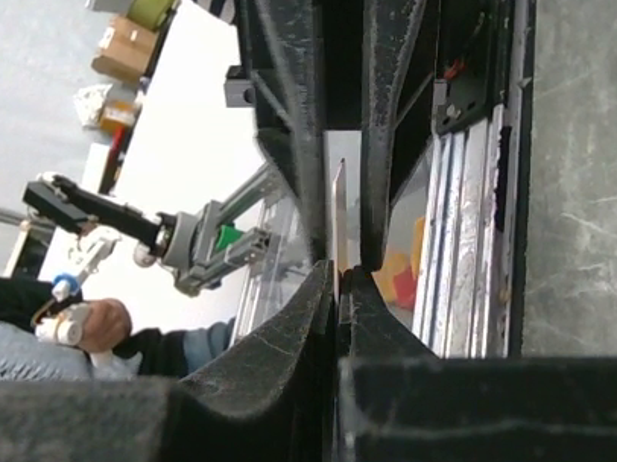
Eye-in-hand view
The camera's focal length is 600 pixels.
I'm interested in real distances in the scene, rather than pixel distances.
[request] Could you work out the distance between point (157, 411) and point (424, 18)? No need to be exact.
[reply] Around 6 in
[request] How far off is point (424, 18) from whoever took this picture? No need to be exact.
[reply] Around 7 in
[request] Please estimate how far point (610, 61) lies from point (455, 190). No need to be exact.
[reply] Around 6 in
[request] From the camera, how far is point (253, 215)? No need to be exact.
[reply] Around 42 in
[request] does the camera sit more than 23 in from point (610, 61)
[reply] No
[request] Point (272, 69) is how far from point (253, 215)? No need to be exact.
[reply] Around 34 in
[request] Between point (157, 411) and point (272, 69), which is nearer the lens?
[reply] Point (157, 411)
